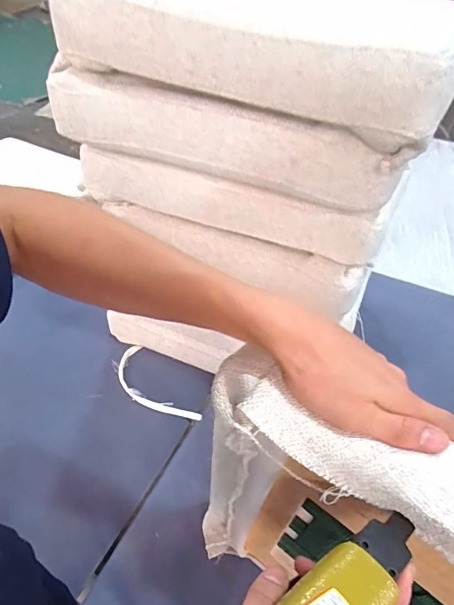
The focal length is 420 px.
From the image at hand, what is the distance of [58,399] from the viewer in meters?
0.769

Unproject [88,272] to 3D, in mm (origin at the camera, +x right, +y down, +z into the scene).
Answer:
(-101, -18, 309)

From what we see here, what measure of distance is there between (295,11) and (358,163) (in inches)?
13.54

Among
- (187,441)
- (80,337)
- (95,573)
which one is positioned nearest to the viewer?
(95,573)

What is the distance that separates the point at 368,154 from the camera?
1.641 ft

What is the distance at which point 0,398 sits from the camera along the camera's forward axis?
0.738m

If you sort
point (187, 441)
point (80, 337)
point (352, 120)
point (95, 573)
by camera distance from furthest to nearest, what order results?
point (80, 337)
point (187, 441)
point (95, 573)
point (352, 120)

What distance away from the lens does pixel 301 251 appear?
0.621 meters

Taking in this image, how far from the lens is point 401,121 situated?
44.9cm

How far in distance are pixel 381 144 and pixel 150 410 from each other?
0.559 meters

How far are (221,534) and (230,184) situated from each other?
1.587 feet

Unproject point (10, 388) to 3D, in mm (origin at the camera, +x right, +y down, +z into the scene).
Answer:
(-412, 166, 757)

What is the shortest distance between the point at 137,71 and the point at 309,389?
18.35 inches

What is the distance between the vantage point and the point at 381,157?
0.505m

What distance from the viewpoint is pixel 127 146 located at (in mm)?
606

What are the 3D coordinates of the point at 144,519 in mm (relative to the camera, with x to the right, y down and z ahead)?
(-137, 360, 634)

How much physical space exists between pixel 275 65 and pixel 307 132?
74mm

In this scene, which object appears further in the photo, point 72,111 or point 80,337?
point 80,337

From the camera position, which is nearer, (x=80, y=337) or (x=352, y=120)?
(x=352, y=120)

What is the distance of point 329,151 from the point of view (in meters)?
0.506

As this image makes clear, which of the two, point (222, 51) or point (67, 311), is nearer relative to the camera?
point (222, 51)

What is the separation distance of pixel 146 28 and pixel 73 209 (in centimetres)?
29.3

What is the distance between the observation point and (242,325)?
11.49 inches
